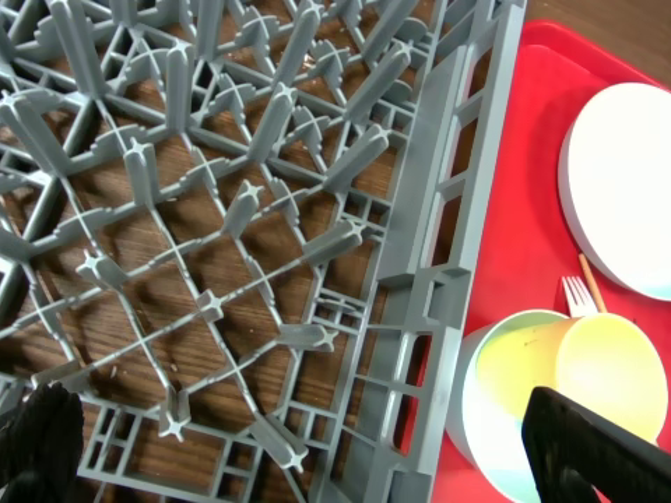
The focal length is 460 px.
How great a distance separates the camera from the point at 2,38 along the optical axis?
23.0cm

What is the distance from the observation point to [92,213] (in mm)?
231

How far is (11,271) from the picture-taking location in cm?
22.9

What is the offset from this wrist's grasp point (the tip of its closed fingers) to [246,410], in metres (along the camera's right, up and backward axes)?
(-0.046, -0.062, -0.175)

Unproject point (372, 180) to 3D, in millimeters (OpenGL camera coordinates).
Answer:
(26, 50, -325)

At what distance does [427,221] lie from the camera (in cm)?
26.8

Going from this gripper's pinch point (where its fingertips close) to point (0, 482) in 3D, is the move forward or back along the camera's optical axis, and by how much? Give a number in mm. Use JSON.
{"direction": "back", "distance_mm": 26}

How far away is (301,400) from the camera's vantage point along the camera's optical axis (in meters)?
0.28

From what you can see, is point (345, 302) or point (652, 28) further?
point (652, 28)

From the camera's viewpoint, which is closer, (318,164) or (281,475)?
(281,475)

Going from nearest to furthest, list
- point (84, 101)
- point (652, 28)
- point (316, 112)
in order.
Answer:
1. point (84, 101)
2. point (316, 112)
3. point (652, 28)

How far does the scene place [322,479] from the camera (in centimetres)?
27.0

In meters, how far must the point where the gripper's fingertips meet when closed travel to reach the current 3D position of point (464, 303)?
0.14

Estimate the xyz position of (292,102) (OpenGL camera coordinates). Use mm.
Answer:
(-21, 71, -217)

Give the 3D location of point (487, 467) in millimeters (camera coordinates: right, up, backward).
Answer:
(87, -125, -268)

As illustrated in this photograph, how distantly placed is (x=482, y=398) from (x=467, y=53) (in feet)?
0.72

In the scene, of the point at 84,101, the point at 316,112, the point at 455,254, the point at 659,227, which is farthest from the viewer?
the point at 659,227

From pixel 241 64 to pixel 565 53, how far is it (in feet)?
0.95

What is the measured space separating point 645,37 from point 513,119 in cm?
19.6

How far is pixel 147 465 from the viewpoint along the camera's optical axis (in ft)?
0.81

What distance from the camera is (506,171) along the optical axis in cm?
36.7

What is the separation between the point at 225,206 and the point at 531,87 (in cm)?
27.9

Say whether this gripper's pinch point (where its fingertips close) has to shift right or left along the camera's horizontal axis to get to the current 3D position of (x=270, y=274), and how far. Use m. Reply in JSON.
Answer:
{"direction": "left", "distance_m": 0.030}

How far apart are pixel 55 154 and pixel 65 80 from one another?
5.8 cm

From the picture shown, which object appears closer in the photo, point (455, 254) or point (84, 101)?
point (455, 254)

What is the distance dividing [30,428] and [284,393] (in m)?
0.21

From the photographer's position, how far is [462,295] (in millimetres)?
225
